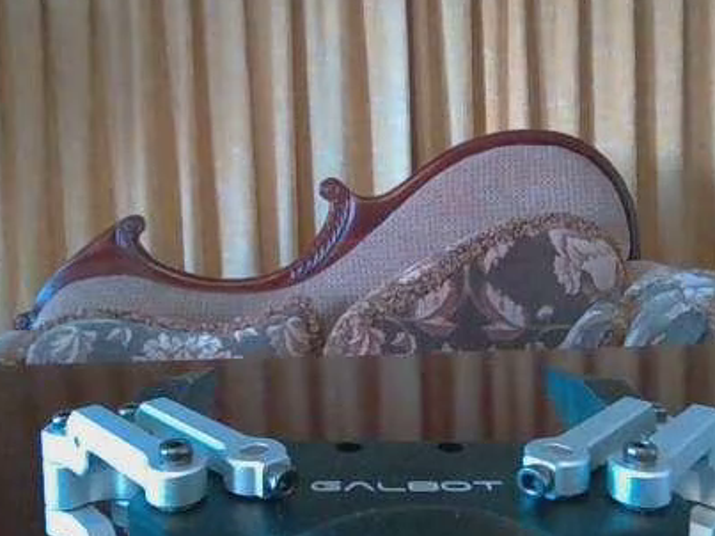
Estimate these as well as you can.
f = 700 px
Q1. Point <423, 130> is how far from the camera? Give it in m. Leave out the unit.
A1. 2.37

Q2. From where the camera sits, does point <282, 107> lie nearer than point <345, 409>?
A2. No.

Q3. I want to know how far point <169, 268> is from the camera. Give it in m. Leave out the unit.
A3. 1.92

Q4. From point <488, 290>, how far is point <646, 16>? Give it in m. Leave out the unit.
A4. 1.35

Q5. Measured from the camera, is point <646, 16> farther than point <488, 290>?
A5. Yes.

Q6. What is the Euclidean distance between point <423, 130> and point <169, 268>? Give it in m. Leave out the unit.
A6. 0.99

